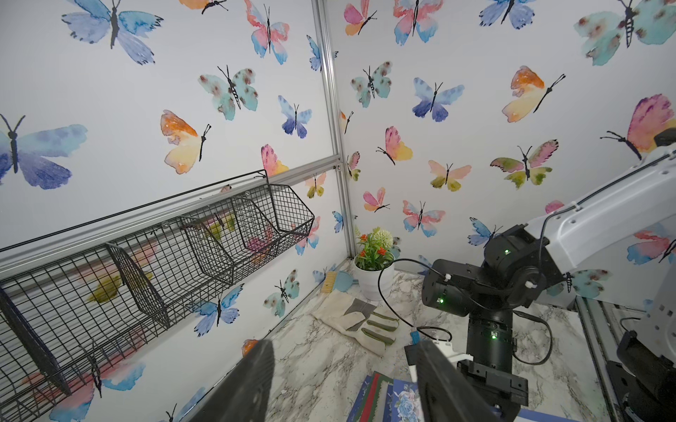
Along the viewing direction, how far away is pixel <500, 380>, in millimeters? 286 millimeters
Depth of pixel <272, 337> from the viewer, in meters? 0.670 meters
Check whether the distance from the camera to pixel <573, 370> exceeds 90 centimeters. no
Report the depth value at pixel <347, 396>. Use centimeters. 50.1 centimeters
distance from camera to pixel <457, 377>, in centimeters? 7.1 centimeters
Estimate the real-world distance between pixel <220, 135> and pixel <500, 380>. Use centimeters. 64.0 centimeters
